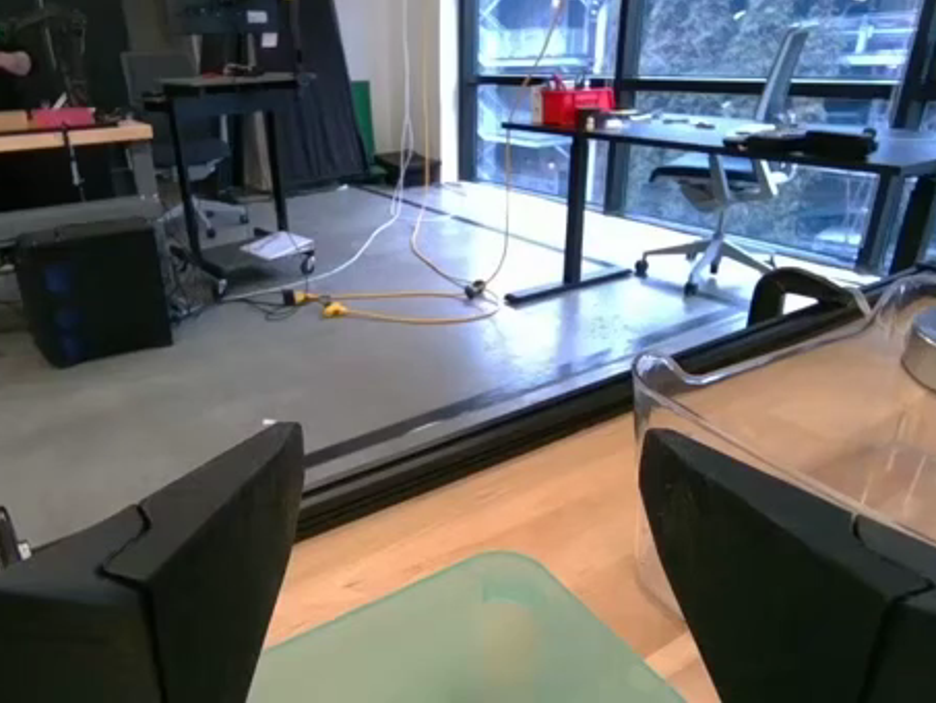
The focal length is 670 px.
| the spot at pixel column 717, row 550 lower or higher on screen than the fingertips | lower |
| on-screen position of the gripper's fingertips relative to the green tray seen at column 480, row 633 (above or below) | above |
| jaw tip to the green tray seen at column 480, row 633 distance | 0.14m |
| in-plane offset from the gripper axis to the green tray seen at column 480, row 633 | right: 0.01m, down: 0.11m |
